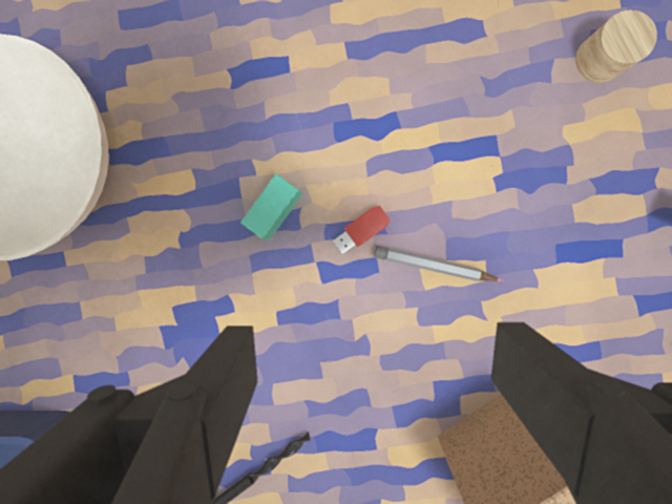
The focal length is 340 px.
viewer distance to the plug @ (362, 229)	24.6 cm.
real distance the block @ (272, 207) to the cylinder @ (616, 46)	24.1 cm.
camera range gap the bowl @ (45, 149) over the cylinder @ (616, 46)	5.2 cm.
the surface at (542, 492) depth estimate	16.6 cm.
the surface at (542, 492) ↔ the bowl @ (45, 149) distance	39.2 cm.
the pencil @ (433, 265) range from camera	24.3 cm.
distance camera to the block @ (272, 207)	23.8 cm.
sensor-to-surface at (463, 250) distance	25.0 cm.
